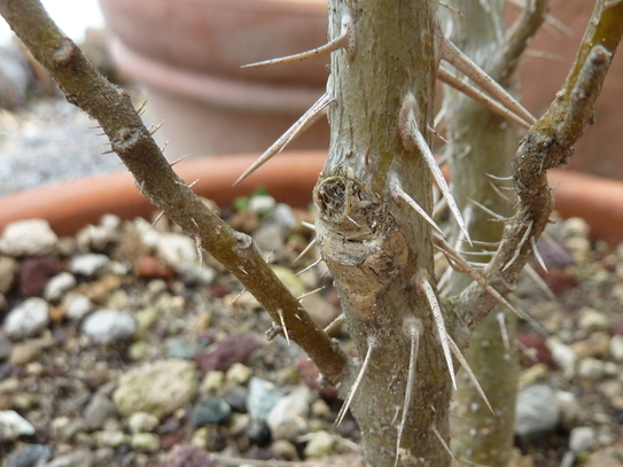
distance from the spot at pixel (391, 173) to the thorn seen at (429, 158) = 0.008 meters
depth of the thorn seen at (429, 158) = 0.133 meters
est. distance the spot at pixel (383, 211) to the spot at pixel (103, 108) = 0.047 meters
